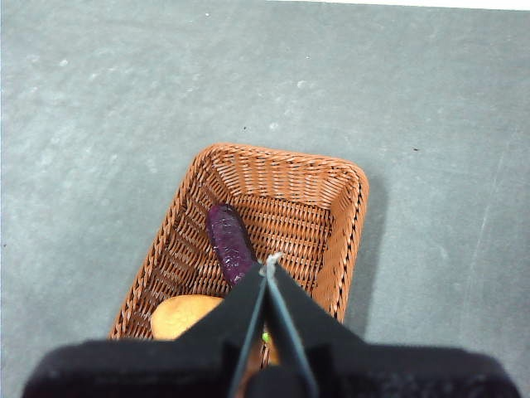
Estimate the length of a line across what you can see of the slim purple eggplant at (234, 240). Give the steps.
Physical size ≈ 3.8 cm
Edges: (213, 249), (247, 236)
Size in pixels = √((247 − 213)² + (249 − 236)²) = 36 px
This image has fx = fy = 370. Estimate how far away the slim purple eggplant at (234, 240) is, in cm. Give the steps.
Distance = focal length × physical size / size in pixels = 370 × 3.8 / 36 = 39.1 cm
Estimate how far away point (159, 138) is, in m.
0.521
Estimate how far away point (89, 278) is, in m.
0.426
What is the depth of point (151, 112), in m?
0.549
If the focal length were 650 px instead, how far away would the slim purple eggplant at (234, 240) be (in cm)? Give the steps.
Distance = focal length × physical size / size in pixels = 650 × 3.8 / 36 = 68.6 cm
